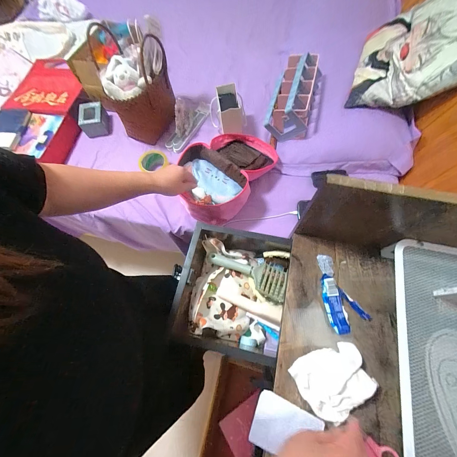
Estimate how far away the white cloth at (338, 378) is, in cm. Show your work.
Edge pixels: (307, 353), (345, 420)
Real size ≈ 12.3 cm
Size in the image = √((345 - 307)² + (420 - 353)²) = 77 px
Focal length ≈ 220 px
Depth = focal length · real size / size in the image = 220 · 12.3 / 77 = 35.1 cm
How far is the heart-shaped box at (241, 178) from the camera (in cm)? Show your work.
Edge pixels: (177, 162), (277, 162)
Real size ≈ 33.7 cm
Size in the image = 277 - 177 = 100 px
Depth = focal length · real size / size in the image = 220 · 33.7 / 100 = 74.1 cm
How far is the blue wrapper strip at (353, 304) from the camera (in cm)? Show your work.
Edge pixels: (338, 290), (370, 320)
Real size ≈ 8.0 cm
Size in the image = √((370 - 338)² + (320 - 290)²) = 44 px
Depth = focal length · real size / size in the image = 220 · 8.0 / 44 = 40.0 cm
